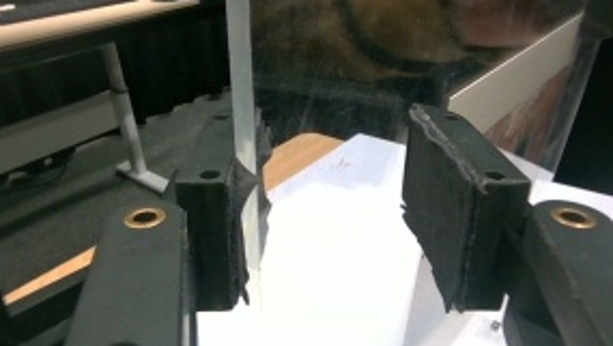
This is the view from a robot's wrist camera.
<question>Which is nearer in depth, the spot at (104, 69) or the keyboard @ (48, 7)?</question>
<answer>The keyboard @ (48, 7).</answer>
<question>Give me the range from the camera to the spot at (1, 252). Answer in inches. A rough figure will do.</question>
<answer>Approximately 65 inches.</answer>
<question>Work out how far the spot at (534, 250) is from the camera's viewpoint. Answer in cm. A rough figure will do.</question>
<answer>Approximately 7 centimetres.</answer>
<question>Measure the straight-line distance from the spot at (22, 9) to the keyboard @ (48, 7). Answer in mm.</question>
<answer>Approximately 72 millimetres.</answer>
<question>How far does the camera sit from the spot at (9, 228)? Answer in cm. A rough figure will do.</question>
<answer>Approximately 176 centimetres.</answer>
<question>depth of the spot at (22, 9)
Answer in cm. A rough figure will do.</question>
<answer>Approximately 139 centimetres.</answer>
